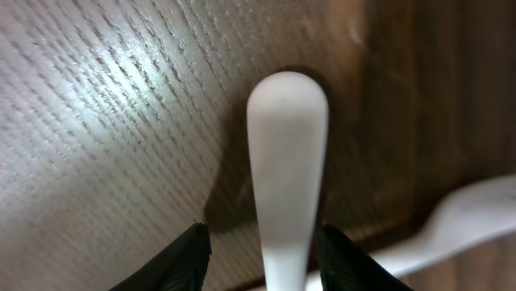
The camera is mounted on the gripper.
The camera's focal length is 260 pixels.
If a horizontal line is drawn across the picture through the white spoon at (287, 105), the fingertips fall below it.
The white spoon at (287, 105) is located 5.1 cm from the end effector's fingertips.
